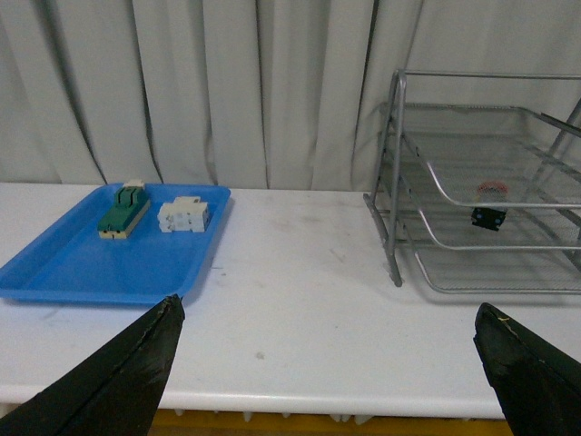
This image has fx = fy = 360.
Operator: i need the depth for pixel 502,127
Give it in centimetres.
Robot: Roughly 66.4 cm.
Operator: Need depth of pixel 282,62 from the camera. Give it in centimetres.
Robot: It's roughly 60.0 cm from the lens.
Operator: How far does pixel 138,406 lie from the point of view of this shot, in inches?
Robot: Depth: 3.1 in.
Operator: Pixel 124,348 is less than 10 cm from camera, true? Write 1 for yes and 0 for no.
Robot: 1
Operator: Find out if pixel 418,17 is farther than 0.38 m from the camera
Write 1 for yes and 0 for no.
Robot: 1
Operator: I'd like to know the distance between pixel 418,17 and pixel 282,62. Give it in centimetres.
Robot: It's about 22.4 cm.
